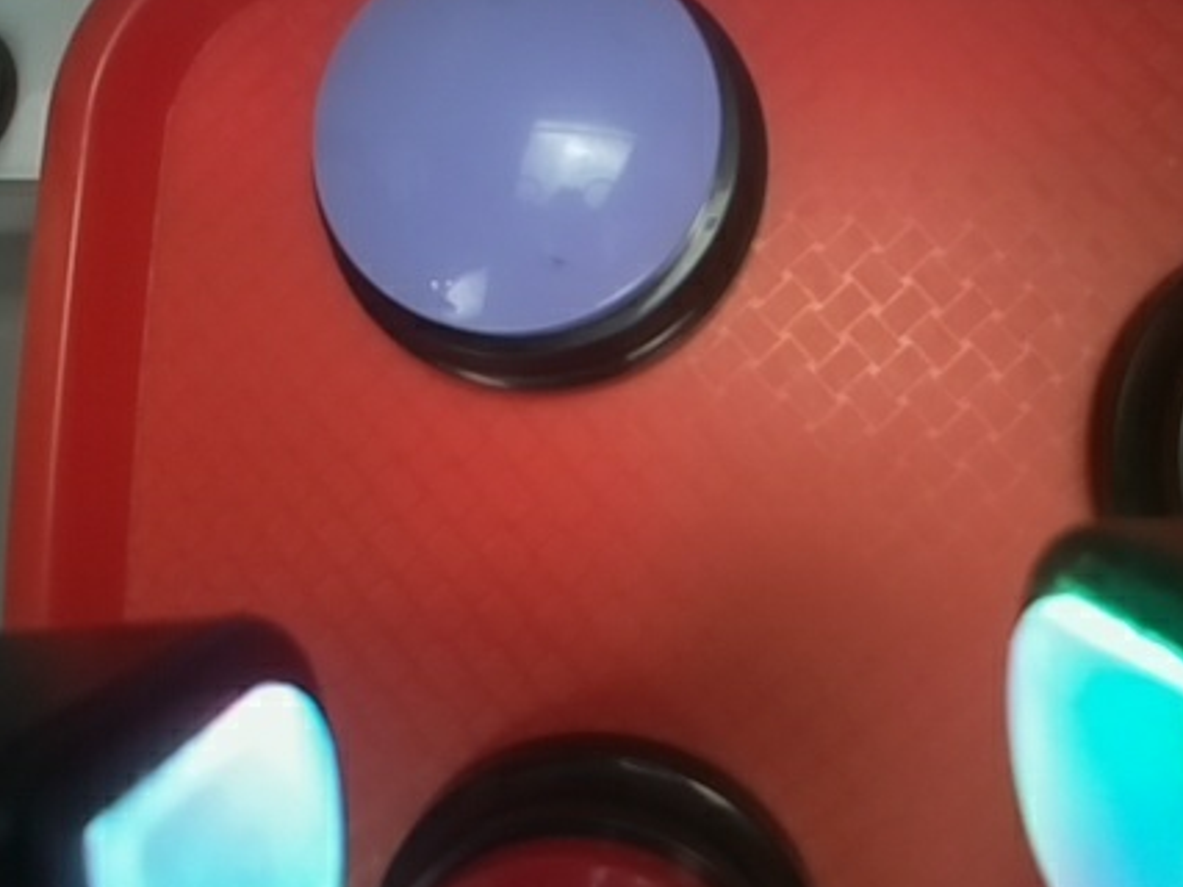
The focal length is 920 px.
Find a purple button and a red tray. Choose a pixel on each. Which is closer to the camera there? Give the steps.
Purple button: pixel (519, 128), depth ≈ 15.8 cm
Red tray: pixel (1043, 81), depth ≈ 18.4 cm
Depths: 15.8 < 18.4
Closer: purple button
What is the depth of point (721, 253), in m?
0.170
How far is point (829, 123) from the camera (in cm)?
18.7
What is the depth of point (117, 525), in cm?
18.6
